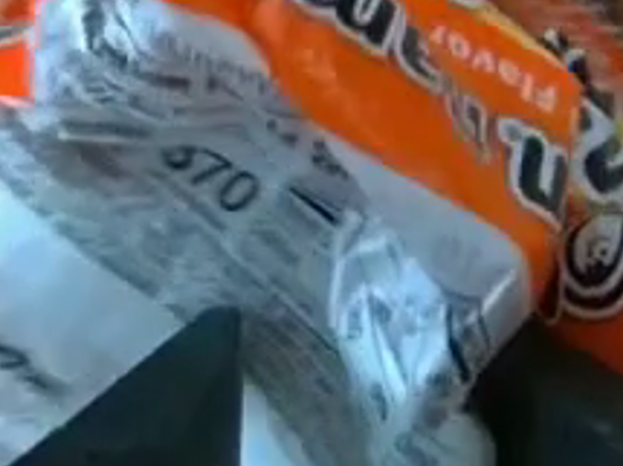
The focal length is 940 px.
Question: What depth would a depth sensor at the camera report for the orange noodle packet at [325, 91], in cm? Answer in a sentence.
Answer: The camera sees the orange noodle packet at [325, 91] at a depth of 9.2 cm.

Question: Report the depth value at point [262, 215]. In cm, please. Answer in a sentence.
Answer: Point [262, 215] appears at a camera distance of 10.2 cm.

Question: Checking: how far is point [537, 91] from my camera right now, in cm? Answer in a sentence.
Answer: From the viewpoint of this photo, point [537, 91] is 10.1 cm away.

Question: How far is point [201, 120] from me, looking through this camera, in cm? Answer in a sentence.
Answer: The depth of point [201, 120] is 10.1 cm.

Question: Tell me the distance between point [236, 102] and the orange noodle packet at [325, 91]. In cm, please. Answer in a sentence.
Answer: A string stretched from point [236, 102] to the orange noodle packet at [325, 91] would measure 1.1 cm.

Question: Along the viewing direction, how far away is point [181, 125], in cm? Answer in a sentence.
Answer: The image puts point [181, 125] at a depth of 10.2 cm.

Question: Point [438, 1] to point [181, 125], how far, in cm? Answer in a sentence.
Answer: Point [181, 125] lies at a distance from point [438, 1] of about 3.1 cm.

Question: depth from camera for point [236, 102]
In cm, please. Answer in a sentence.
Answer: The depth of point [236, 102] is 9.9 cm.

